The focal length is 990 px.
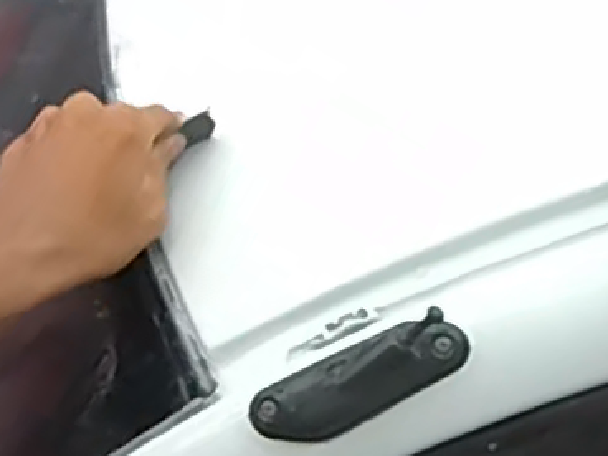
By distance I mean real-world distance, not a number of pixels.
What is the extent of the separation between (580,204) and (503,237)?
3.9 centimetres

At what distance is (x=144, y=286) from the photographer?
1.690 ft

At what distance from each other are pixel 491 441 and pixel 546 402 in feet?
0.103

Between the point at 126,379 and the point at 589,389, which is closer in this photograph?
the point at 589,389

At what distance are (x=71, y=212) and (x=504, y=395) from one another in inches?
8.64

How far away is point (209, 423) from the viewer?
0.457 metres

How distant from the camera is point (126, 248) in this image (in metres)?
0.496

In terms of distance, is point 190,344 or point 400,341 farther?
point 190,344

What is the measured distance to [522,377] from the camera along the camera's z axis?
0.440 m

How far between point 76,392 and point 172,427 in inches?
2.79

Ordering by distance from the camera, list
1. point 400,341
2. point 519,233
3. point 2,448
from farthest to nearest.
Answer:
1. point 2,448
2. point 519,233
3. point 400,341

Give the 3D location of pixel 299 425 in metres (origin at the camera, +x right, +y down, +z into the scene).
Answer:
(-0.002, 0.085, 0.429)

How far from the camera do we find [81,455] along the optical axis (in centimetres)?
48.4

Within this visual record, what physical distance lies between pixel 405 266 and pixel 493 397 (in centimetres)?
7.4

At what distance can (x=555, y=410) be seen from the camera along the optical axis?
0.440 meters

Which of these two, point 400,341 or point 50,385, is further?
point 50,385

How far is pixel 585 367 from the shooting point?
43.7cm

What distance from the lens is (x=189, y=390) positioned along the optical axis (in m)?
0.470

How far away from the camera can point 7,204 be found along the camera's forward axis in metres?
0.482

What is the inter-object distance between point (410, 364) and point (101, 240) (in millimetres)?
162

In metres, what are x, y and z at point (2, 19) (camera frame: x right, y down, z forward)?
(-0.383, -0.265, 1.257)

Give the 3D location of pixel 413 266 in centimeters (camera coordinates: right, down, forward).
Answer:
(5.2, 1.8, 47.1)

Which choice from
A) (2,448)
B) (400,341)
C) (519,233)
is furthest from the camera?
(2,448)
